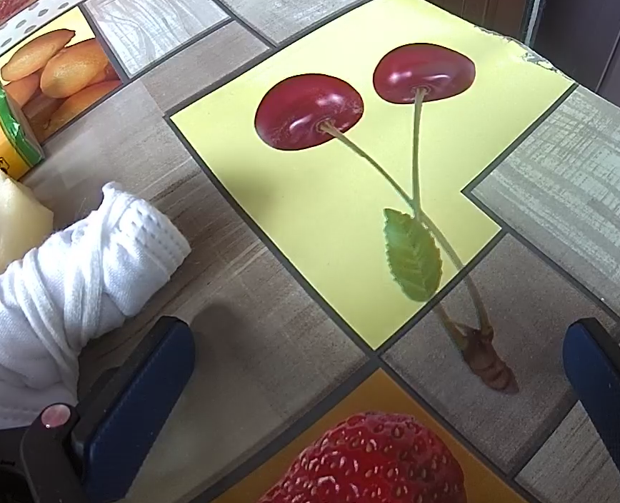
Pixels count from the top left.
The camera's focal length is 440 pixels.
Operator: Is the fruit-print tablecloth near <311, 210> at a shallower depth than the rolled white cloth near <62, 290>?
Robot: no
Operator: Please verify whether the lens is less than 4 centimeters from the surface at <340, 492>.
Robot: no
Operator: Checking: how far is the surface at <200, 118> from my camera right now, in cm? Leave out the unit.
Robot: 16.0
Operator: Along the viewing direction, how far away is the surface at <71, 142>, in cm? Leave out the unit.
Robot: 16.5
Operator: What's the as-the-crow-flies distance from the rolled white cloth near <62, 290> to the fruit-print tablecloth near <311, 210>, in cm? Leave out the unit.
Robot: 7.6
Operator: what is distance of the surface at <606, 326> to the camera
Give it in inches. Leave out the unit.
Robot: 4.0
